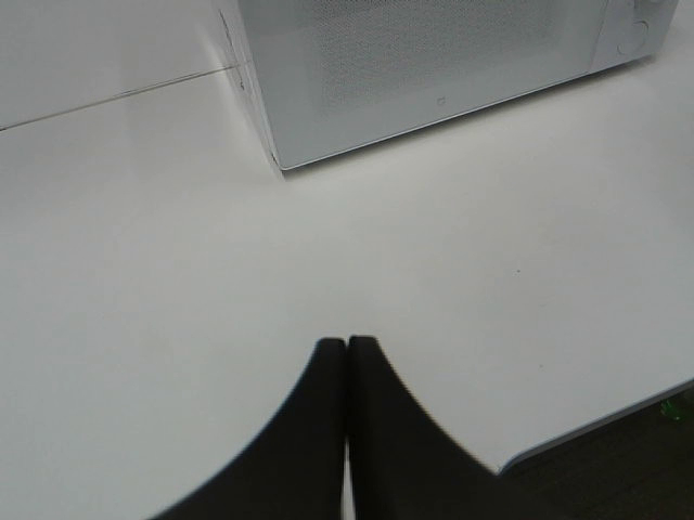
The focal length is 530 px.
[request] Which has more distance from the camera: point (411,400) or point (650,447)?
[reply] Point (650,447).
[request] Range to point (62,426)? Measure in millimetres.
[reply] 390 millimetres.
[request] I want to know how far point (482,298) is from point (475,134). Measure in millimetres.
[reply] 208 millimetres.
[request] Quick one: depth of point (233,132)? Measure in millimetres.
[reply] 611 millimetres.
